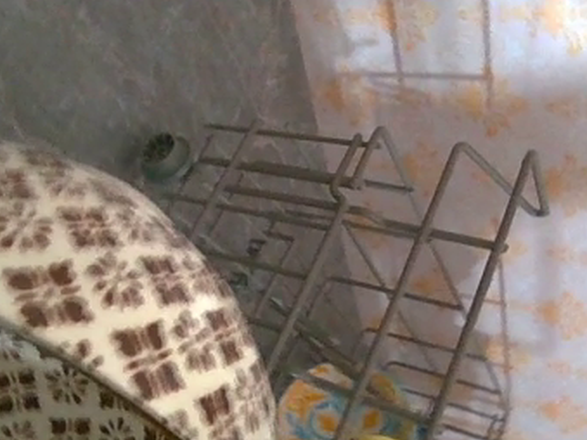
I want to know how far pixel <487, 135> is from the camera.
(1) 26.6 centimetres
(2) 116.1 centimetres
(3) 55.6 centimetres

3

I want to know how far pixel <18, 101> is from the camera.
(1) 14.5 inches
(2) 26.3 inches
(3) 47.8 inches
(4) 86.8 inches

1

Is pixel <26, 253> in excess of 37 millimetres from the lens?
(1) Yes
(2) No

1

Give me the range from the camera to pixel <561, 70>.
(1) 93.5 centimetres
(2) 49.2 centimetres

2

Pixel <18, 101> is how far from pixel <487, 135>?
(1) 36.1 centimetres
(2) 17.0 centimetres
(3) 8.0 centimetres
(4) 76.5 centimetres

1

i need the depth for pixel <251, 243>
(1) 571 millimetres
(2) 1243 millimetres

1

